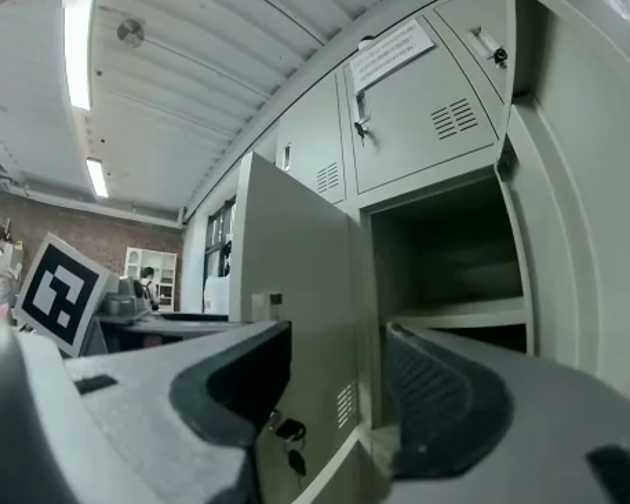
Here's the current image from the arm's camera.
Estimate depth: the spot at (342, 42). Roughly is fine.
98 cm.
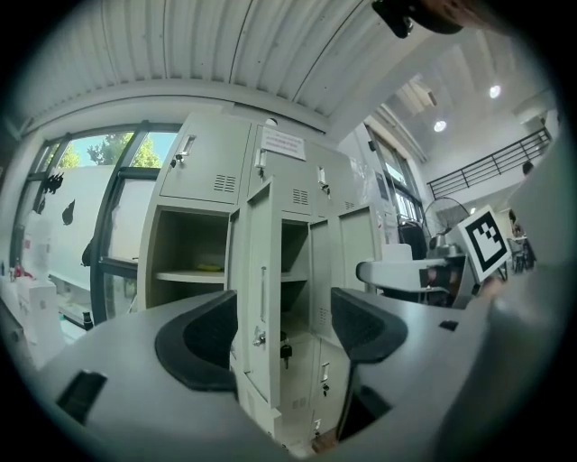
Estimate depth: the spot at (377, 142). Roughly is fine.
310 cm.
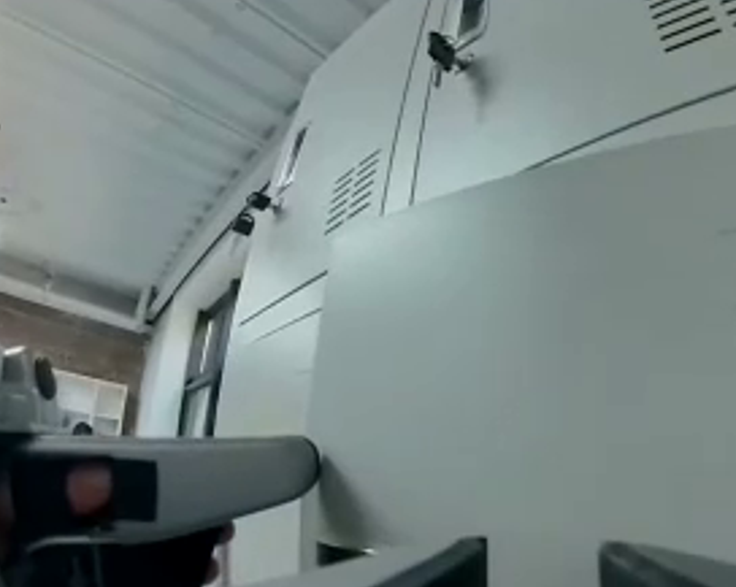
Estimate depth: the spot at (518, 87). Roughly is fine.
23 cm.
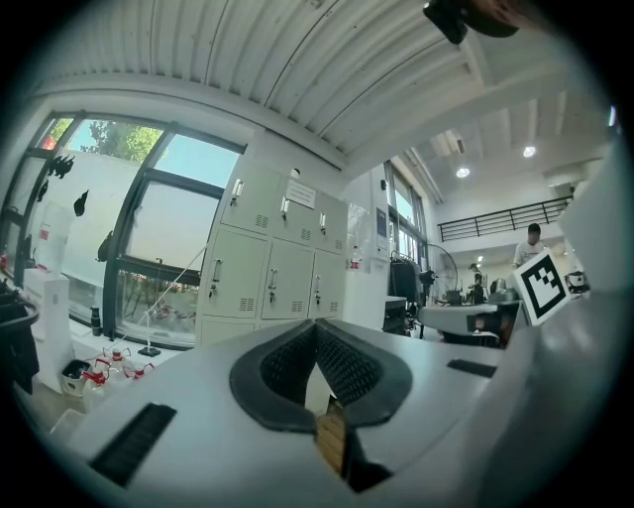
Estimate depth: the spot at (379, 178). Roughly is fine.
263 cm.
